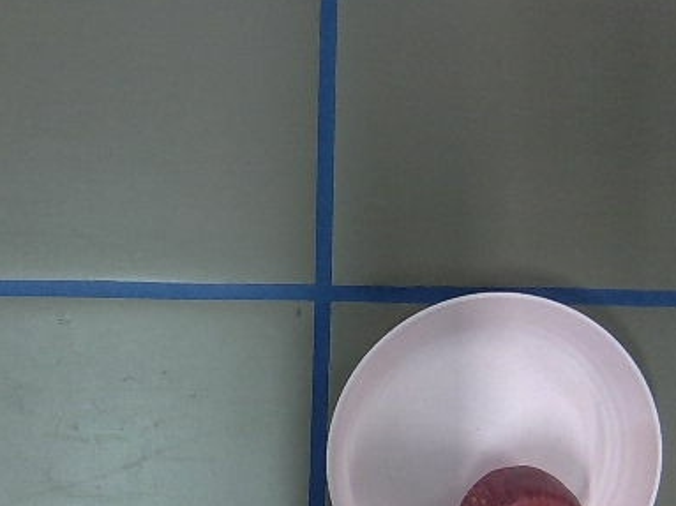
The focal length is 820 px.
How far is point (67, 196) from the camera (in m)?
0.492
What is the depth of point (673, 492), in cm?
51.5
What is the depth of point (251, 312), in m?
0.501
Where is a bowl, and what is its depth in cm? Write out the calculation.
Location: (489, 381)
Edges: (327, 457), (660, 457)
Size in pixels = 660 - 327 = 333 px
Physical size: about 19.8 cm
Depth = focal length * physical size / size in pixels = 820 * 19.8 / 333 = 48.8 cm
